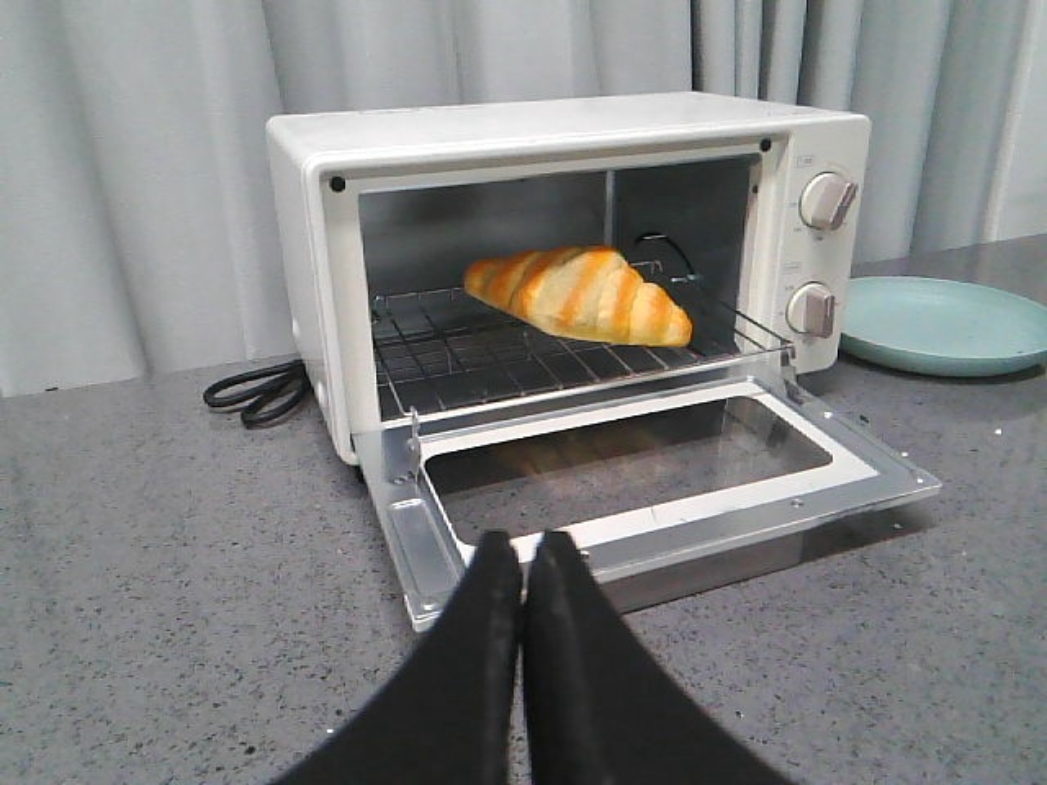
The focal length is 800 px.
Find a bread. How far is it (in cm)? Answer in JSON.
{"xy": [576, 293], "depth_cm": 48.5}
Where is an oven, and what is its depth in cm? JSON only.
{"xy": [684, 462], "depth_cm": 51.5}
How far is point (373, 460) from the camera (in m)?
0.449
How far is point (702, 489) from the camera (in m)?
0.488
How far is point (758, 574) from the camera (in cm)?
41.7
